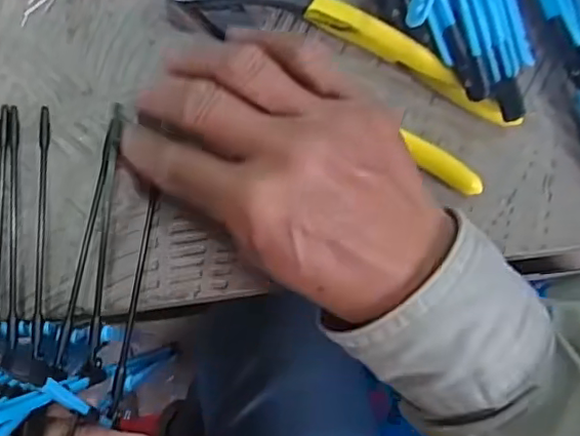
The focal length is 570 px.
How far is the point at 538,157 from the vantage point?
30.9cm

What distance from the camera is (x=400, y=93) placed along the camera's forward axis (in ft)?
0.985

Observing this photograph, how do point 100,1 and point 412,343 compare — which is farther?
point 100,1

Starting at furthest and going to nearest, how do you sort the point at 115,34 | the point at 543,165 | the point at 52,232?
the point at 543,165
the point at 115,34
the point at 52,232

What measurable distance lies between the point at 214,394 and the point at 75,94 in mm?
310

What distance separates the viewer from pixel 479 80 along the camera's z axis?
0.284 meters

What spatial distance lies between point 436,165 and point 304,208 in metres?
0.099

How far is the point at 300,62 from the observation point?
235mm

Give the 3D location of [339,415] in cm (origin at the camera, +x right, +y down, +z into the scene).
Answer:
(3.8, 16.0, 46.4)

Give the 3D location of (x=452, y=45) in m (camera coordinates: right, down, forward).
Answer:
(0.065, -0.071, 0.291)

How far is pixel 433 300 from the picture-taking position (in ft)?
0.745

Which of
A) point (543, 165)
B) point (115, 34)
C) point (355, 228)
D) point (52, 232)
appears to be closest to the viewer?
point (355, 228)

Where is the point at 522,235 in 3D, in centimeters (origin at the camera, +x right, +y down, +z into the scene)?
(10.1, 1.1, 29.9)

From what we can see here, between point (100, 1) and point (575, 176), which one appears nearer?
point (100, 1)

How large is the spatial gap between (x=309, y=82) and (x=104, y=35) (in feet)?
0.353

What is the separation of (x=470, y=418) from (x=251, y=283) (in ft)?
0.343

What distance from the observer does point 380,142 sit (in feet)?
0.763

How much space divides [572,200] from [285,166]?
0.522ft

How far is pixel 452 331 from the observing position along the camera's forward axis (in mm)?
231

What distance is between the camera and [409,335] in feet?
0.747

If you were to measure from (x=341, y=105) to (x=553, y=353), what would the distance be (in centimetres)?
12.5

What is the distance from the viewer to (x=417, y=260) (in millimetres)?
227

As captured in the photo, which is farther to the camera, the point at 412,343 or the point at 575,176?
the point at 575,176
